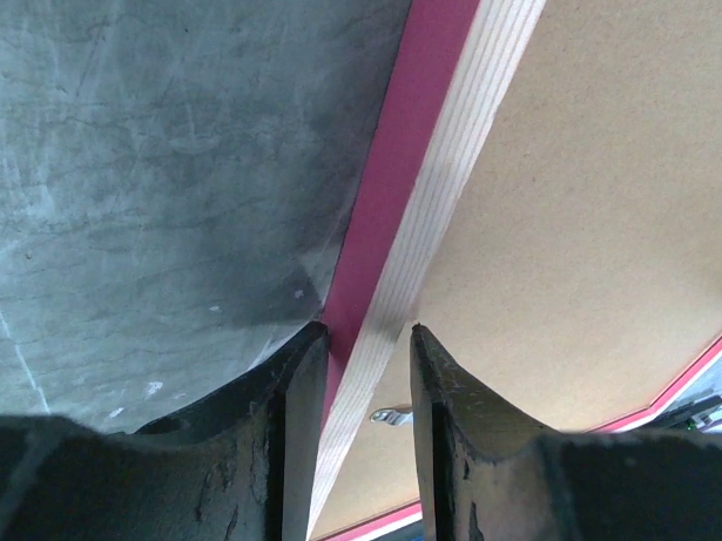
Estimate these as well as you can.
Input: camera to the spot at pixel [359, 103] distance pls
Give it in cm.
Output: 11.0
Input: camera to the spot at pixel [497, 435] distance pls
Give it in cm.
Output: 7.0
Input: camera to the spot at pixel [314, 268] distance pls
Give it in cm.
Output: 13.9
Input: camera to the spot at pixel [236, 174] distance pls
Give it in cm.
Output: 10.9
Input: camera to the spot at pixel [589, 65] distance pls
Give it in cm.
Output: 12.5
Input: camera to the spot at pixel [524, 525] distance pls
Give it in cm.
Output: 4.1
